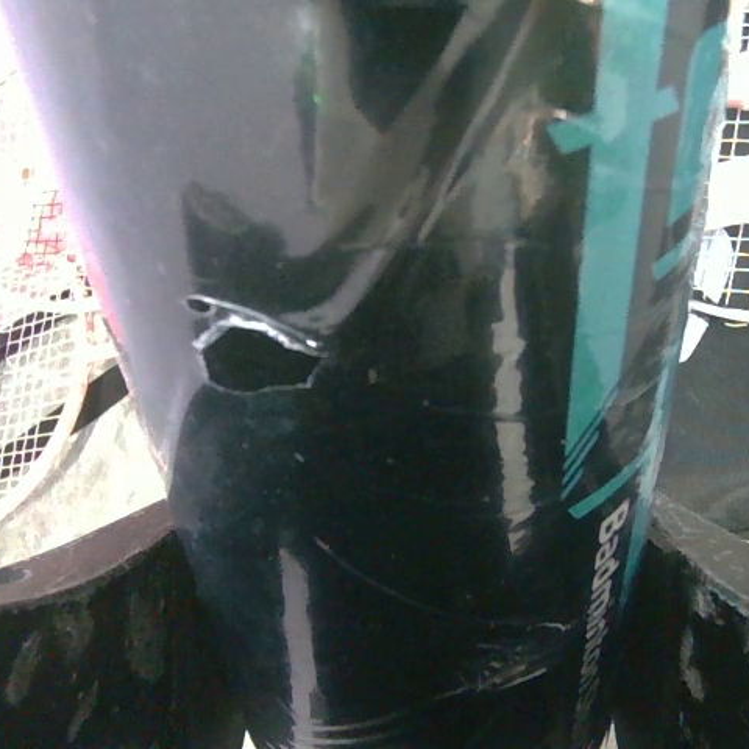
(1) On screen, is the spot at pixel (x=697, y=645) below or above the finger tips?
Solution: Below.
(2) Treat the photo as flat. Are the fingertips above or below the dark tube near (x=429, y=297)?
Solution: Below.
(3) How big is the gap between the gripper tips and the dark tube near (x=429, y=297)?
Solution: About 9.6 centimeters.
